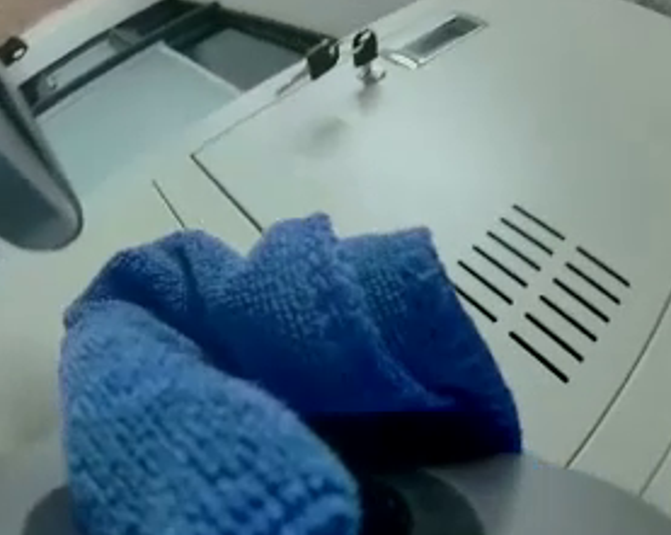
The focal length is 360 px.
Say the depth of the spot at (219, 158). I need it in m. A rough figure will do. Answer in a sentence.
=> The distance between the lens and the spot at (219, 158) is 0.22 meters.
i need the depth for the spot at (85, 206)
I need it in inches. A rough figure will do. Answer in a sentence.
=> From the viewpoint of this photo, the spot at (85, 206) is 9 inches away.
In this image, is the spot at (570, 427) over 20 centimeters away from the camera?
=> No
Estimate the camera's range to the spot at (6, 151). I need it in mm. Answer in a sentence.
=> The depth of the spot at (6, 151) is 81 millimeters.
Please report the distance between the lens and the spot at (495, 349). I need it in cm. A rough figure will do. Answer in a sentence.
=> Relative to the camera, the spot at (495, 349) sits at a depth of 15 centimeters.
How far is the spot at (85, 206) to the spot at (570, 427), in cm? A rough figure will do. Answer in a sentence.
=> The vector from the spot at (85, 206) to the spot at (570, 427) has a length of 29 centimeters.
